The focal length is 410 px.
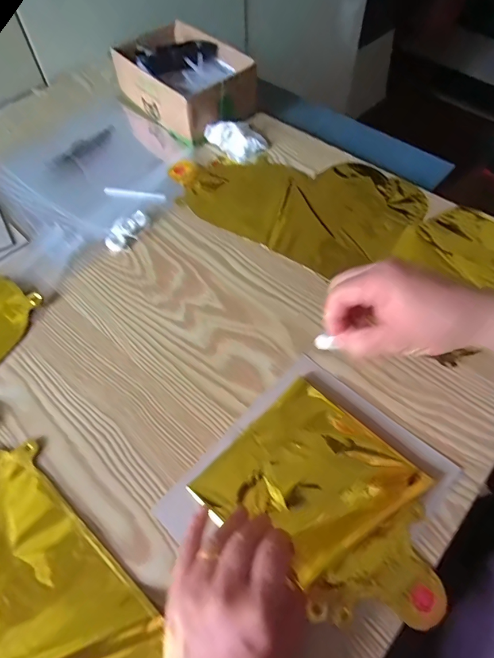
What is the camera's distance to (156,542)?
1.045 feet

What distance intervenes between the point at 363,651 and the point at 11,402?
35.0cm

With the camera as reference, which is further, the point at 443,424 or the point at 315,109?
the point at 315,109

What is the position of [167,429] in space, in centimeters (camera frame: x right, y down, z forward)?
(-7.0, 8.9, 36.7)

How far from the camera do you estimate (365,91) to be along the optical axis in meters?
1.84

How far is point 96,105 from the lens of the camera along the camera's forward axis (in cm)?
65.0

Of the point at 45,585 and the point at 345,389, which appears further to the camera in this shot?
the point at 345,389

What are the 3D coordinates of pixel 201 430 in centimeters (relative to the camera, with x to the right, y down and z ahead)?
(-4.0, 9.0, 36.6)

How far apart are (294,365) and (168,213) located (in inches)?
10.14

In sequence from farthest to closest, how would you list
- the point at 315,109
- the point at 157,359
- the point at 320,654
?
the point at 315,109, the point at 157,359, the point at 320,654

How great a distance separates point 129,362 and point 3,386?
4.72 inches

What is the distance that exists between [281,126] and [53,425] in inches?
19.57

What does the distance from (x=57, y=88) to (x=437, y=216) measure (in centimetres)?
63.2

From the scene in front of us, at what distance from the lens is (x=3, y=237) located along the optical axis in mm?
498

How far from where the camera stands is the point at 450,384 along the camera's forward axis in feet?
1.24

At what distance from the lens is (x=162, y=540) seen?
320 millimetres

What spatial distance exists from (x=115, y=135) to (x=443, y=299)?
1.735 feet

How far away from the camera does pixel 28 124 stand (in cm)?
62.2

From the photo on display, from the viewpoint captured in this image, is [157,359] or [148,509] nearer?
[148,509]

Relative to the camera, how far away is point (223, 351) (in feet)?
1.33

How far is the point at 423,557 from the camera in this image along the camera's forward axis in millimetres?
305

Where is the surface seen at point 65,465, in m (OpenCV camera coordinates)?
(-0.155, 0.117, 0.352)

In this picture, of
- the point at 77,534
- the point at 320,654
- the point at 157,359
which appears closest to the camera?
the point at 320,654
